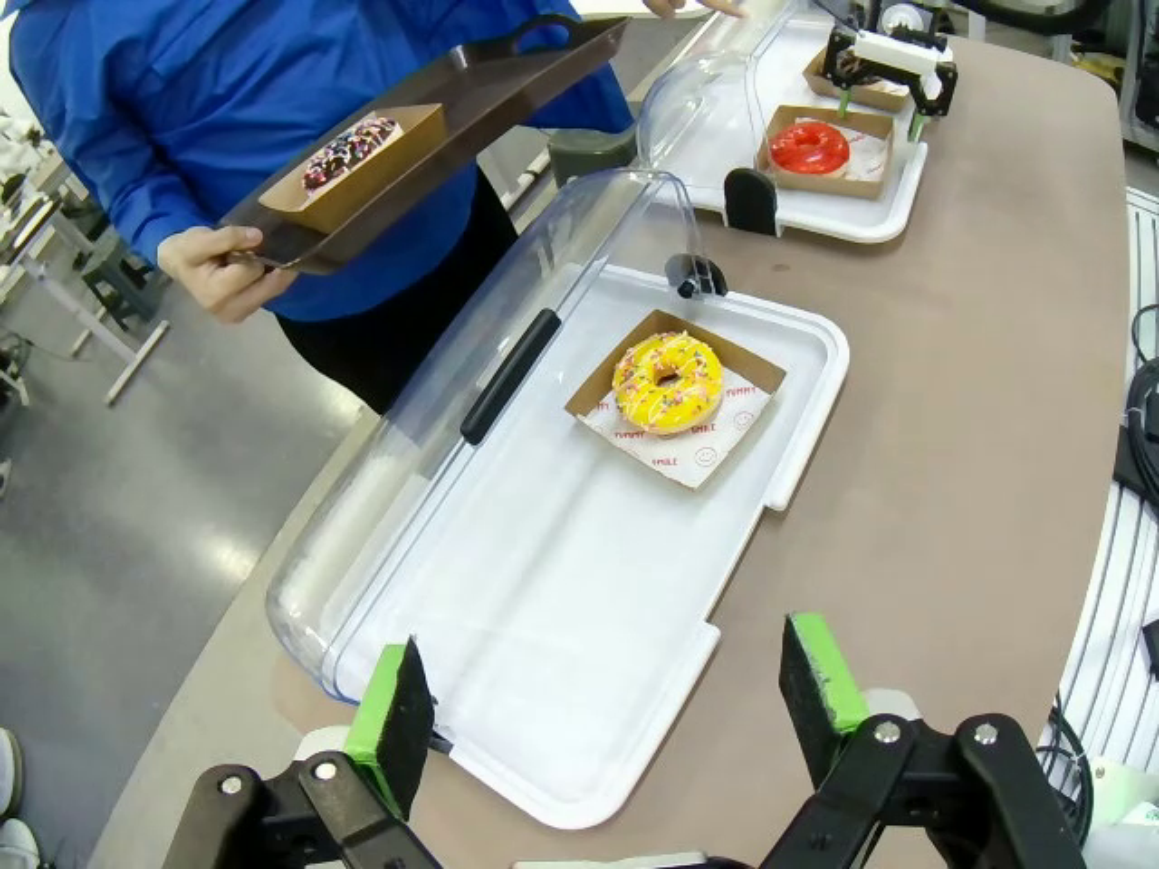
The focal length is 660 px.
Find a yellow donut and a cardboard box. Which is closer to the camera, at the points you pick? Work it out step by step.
Yellow donut: at (665, 381), depth ~ 54.9 cm
Cardboard box: at (875, 125), depth ~ 64.9 cm
Depths: 54.9 < 64.9
Answer: yellow donut
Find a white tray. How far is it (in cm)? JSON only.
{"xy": [556, 574], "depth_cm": 51.2}
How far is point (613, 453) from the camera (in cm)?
55.2
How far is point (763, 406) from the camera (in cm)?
51.3
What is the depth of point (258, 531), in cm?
188.1
